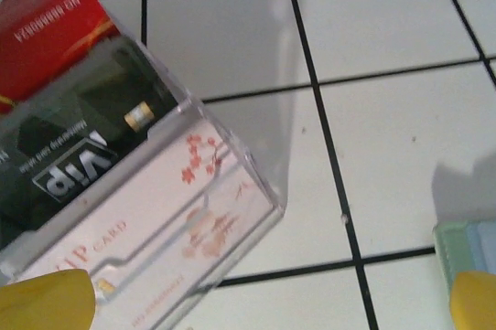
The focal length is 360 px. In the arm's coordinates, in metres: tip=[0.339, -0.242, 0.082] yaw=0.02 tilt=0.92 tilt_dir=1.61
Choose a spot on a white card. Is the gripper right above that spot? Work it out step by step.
White card: pixel (148, 228)
Spot straight below the gripper: (273, 307)
Gap right in the image ≈ -0.047 m
Gap up in the image ≈ 0.026 m
Image right, in the arm's axes = (cos(yaw), sin(yaw)) = (cos(0.02), sin(0.02)) = (1.000, 0.020)
Image up, in the arm's axes = (-sin(yaw), cos(yaw)) = (-0.020, 1.000)
Move = gap right · image right + gap up · image up = -0.047 · (1.000, 0.020) + 0.026 · (-0.020, 1.000) = (-0.048, 0.025) m
New position = tip + move = (0.339, -0.242) + (-0.048, 0.025) = (0.291, -0.217) m
Length of the move = √((-0.048)² + 0.025²) = 0.054 m
Lined up (within 0.02 m)? 0.054 ≥ 0.02, so no
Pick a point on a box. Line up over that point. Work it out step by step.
Box: pixel (240, 165)
Spot straight below the gripper: (273, 307)
Gap right in the image ≈ -0.013 m
Gap up in the image ≈ 0.054 m
Image right, in the arm's axes = (cos(yaw), sin(yaw)) = (cos(0.02), sin(0.02)) = (1.000, 0.020)
Image up, in the arm's axes = (-sin(yaw), cos(yaw)) = (-0.020, 1.000)
Move = gap right · image right + gap up · image up = -0.013 · (1.000, 0.020) + 0.054 · (-0.020, 1.000) = (-0.014, 0.054) m
New position = tip + move = (0.339, -0.242) + (-0.014, 0.054) = (0.325, -0.188) m
Length of the move = √((-0.014)² + 0.054²) = 0.056 m
Already lined up (within 0.02 m)? 0.056 ≥ 0.02, so no
